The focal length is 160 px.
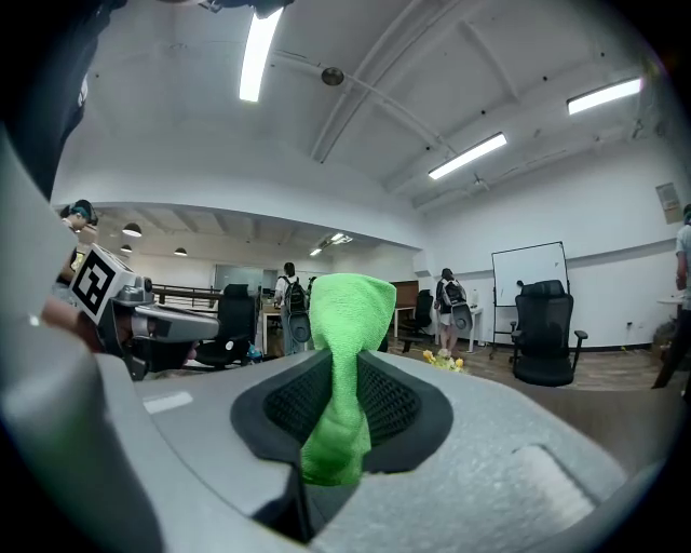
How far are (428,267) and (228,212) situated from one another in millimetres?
3847

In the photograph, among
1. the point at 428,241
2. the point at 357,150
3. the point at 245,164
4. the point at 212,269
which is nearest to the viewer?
the point at 245,164

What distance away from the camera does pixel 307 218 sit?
2.302 metres

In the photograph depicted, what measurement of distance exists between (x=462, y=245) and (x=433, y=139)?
207.4cm

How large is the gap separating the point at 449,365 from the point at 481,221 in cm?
331.8

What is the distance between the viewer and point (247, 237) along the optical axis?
5269mm

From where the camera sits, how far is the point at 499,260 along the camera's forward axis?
2.080m

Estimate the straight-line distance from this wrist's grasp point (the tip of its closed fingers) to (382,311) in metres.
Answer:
0.043

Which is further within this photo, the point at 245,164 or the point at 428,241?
the point at 428,241

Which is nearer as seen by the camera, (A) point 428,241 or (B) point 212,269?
(A) point 428,241

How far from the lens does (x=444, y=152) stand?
2026 mm

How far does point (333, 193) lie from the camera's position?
8.440 ft

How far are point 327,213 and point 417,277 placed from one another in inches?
106.77

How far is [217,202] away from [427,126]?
2987 millimetres

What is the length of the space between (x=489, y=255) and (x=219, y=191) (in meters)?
4.454

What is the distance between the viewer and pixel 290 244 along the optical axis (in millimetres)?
6030

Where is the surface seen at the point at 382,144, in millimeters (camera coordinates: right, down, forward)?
(572, -2033, 2208)

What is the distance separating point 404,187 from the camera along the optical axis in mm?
2963

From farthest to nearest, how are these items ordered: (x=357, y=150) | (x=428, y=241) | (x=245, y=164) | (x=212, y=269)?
1. (x=212, y=269)
2. (x=428, y=241)
3. (x=357, y=150)
4. (x=245, y=164)

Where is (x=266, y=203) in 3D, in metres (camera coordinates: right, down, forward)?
(-1.120, -0.927, 2.030)

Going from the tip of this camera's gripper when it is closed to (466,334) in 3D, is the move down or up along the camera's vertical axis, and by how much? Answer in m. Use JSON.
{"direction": "down", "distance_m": 1.237}

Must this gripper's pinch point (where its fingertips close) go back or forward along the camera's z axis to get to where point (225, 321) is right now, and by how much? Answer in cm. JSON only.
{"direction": "forward", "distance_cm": 147.4}

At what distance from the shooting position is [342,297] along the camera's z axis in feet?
0.378

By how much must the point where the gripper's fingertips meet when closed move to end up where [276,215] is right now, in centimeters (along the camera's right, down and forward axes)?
(-96.2, -81.4, 198.1)

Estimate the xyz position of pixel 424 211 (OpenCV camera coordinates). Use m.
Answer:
(1.896, -1.452, 3.637)

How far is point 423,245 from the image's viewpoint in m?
3.567

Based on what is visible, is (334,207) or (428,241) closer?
(334,207)
